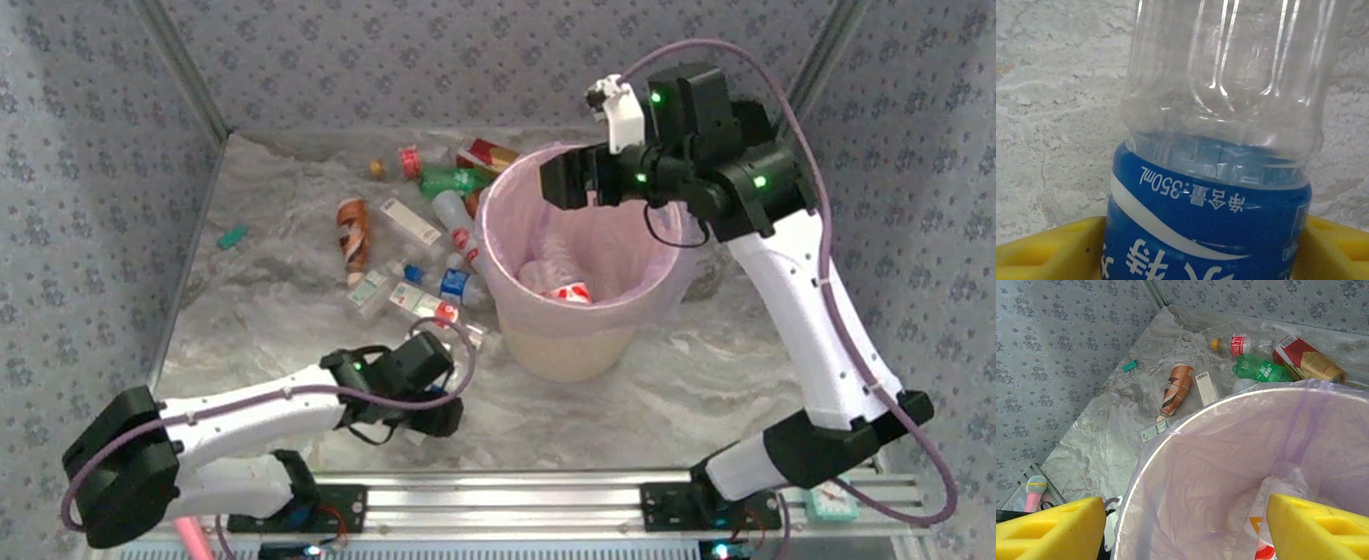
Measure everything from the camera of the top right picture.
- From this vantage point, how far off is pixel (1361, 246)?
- I'd estimate 0.068 m.
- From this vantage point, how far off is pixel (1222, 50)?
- I'd estimate 0.111 m.
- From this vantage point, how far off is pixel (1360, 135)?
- I'd estimate 0.126 m.
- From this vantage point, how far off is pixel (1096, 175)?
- I'd estimate 0.114 m.
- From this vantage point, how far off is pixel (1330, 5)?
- I'd estimate 0.113 m.
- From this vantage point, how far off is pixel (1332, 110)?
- I'd estimate 0.122 m.
